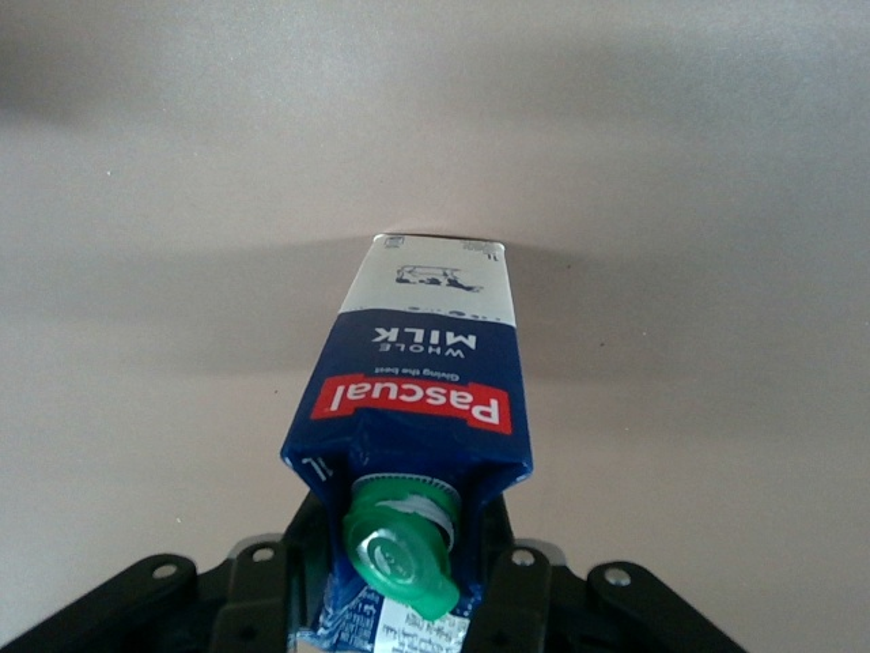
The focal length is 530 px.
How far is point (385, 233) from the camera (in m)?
0.302
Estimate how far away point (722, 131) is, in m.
0.273
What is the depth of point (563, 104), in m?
0.269
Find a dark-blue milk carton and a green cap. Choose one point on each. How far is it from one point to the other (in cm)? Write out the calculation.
Dark-blue milk carton: at (409, 434), depth ~ 14.1 cm
Green cap: at (394, 540), depth ~ 13.0 cm
Offset in the image plane ~ 2.5 cm
Depth offset = 14.1 - 13.0 = 1.1 cm
Straight-line distance = sqrt(offset in the image plane**2 + depth offset**2) = sqrt(2.5**2 + 1.1**2) = 2.7 cm
